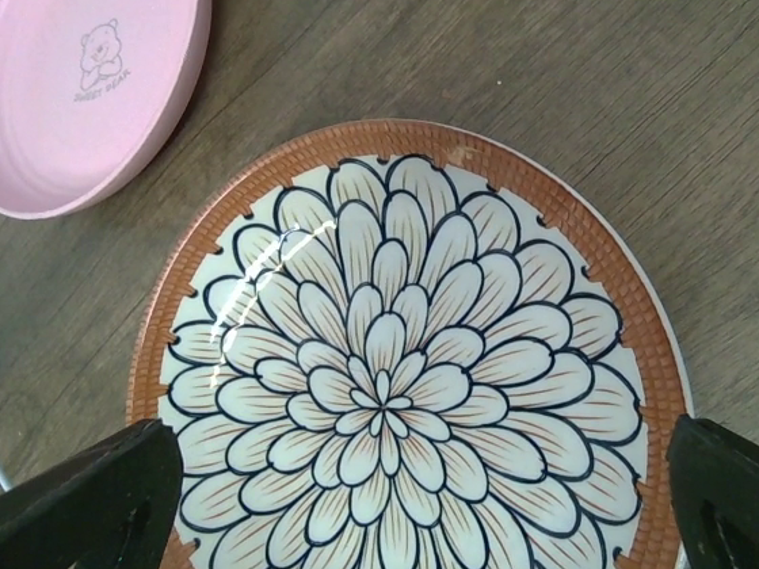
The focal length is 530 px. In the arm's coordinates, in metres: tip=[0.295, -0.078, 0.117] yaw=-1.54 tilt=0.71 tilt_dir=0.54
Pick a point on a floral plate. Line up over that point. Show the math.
Floral plate: pixel (409, 363)
Spot straight below the gripper: (527, 406)
Offset right in the image ≈ -0.045 m
Offset up in the image ≈ 0.013 m
Image right, in the arm's axes = (cos(yaw), sin(yaw)) = (cos(-1.54), sin(-1.54)) = (0.031, -1.000)
Image up, in the arm's axes = (-sin(yaw), cos(yaw)) = (1.000, 0.031)
Move = offset right × image right + offset up × image up = -0.045 × (0.031, -1.000) + 0.013 × (1.000, 0.031) = (0.012, 0.045) m
Target = tip + move = (0.295, -0.078) + (0.012, 0.045) = (0.307, -0.033) m
Length of the move = √(0.012² + 0.045²) = 0.047 m
Lined up to begin with (within 0.02 m)? 0.047 ≥ 0.02, so no
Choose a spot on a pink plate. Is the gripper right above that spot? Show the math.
Pink plate: pixel (96, 20)
Spot straight below the gripper: (527, 406)
Offset right in the image ≈ -0.242 m
Offset up in the image ≈ 0.205 m
Image right, in the arm's axes = (cos(yaw), sin(yaw)) = (cos(-1.54), sin(-1.54)) = (0.031, -1.000)
Image up, in the arm's axes = (-sin(yaw), cos(yaw)) = (1.000, 0.031)
Move = offset right × image right + offset up × image up = -0.242 × (0.031, -1.000) + 0.205 × (1.000, 0.031) = (0.197, 0.248) m
Target = tip + move = (0.295, -0.078) + (0.197, 0.248) = (0.492, 0.170) m
Length of the move = √(0.197² + 0.248²) = 0.317 m
Lined up (within 0.02 m)? 0.317 ≥ 0.02, so no
